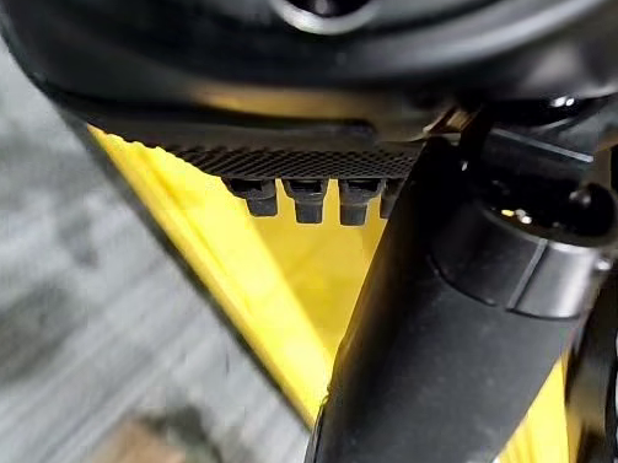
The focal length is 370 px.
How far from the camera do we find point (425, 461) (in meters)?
0.083

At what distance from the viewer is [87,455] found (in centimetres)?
60.7

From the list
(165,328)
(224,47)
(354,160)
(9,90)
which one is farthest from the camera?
(165,328)

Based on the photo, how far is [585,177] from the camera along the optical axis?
2.35 inches

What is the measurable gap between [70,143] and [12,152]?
0.230 feet

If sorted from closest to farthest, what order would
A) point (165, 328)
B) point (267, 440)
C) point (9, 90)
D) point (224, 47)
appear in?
point (224, 47) → point (9, 90) → point (165, 328) → point (267, 440)

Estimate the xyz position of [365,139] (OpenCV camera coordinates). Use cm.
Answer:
(1.1, -1.7, 6.9)

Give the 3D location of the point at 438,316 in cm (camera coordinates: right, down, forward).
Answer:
(2.5, 1.7, 7.0)

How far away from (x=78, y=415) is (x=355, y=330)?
680 mm

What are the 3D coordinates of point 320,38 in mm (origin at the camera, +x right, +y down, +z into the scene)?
(2, -27, 53)

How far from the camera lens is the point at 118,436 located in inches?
24.23

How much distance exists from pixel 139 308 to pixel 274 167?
64.0 centimetres

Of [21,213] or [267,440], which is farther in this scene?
[267,440]

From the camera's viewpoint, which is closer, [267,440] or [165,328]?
[165,328]

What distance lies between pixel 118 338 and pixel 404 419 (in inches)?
26.01

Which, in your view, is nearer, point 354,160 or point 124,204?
point 354,160

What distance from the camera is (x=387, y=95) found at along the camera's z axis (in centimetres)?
5.7

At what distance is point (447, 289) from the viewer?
2.67 inches

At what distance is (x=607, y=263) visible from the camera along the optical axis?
0.190ft

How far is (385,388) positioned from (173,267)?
0.666 meters

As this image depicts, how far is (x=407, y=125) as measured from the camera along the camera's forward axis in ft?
0.208

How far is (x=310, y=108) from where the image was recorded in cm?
6.1

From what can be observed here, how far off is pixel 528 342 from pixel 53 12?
89mm
